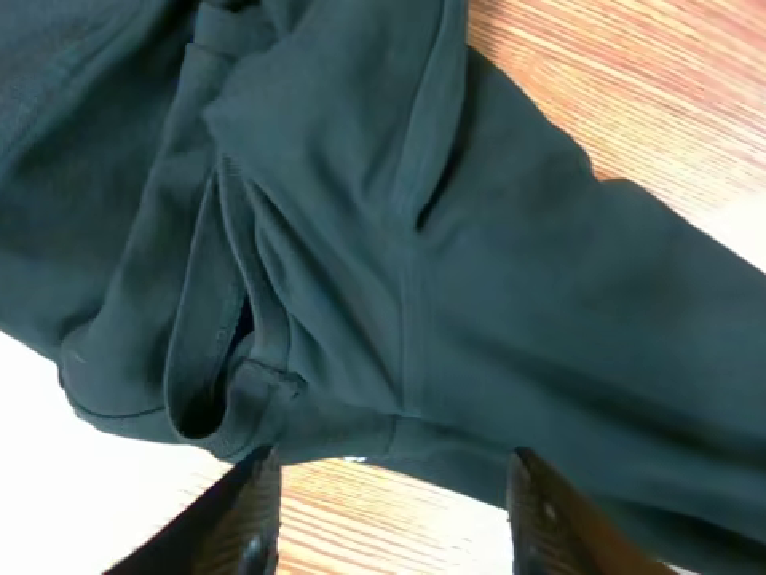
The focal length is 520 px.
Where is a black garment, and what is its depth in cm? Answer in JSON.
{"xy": [267, 158], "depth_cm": 19.6}
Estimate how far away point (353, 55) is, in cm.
18.9
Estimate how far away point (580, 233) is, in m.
0.221
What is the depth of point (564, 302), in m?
0.227
